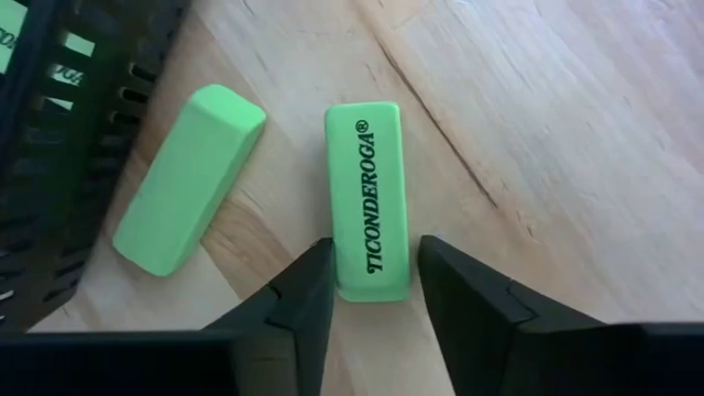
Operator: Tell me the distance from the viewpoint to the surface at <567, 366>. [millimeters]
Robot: 48 millimetres
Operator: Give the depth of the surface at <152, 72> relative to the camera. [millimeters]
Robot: 106 millimetres
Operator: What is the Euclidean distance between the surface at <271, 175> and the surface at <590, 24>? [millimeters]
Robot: 102 millimetres
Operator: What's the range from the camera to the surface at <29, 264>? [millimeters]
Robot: 89 millimetres
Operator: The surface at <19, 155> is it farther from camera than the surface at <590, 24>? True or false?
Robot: false
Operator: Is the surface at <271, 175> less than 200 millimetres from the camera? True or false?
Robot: true
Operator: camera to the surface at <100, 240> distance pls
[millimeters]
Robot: 120 millimetres
